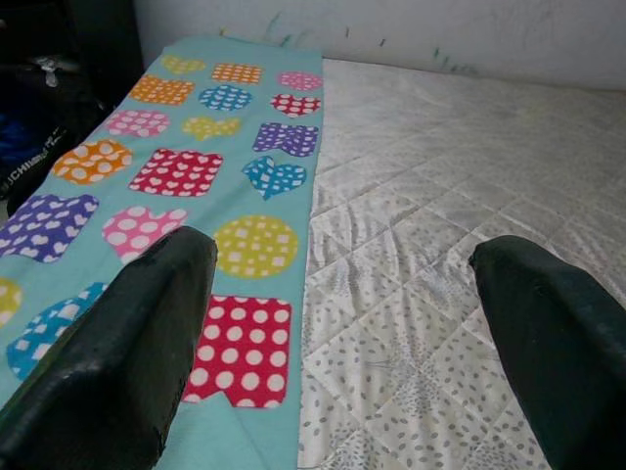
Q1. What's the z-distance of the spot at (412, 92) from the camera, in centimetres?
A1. From the lens, the spot at (412, 92) is about 119.7 cm away.

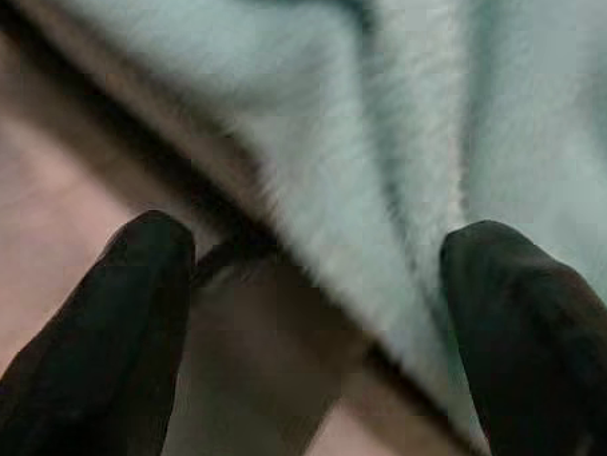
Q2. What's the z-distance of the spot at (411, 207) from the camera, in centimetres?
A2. From the lens, the spot at (411, 207) is about 9.5 cm away.

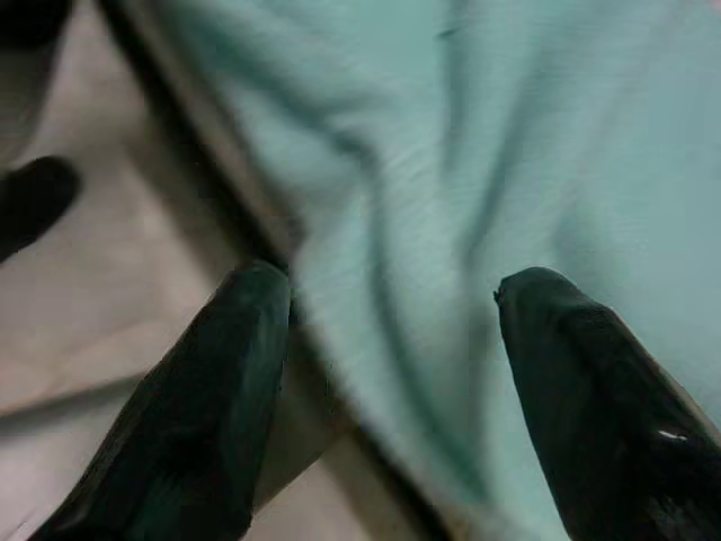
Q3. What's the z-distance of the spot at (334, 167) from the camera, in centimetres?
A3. From the lens, the spot at (334, 167) is about 13.1 cm away.

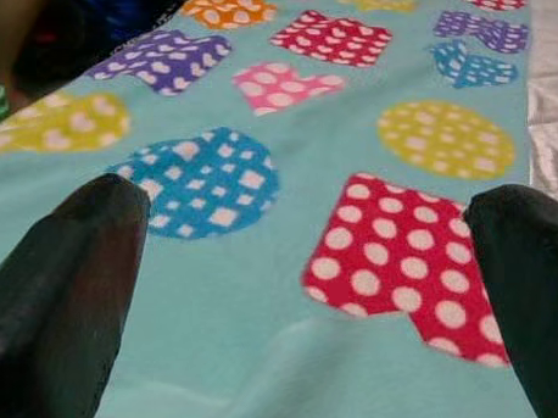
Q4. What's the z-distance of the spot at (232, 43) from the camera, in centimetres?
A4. From the lens, the spot at (232, 43) is about 60.1 cm away.

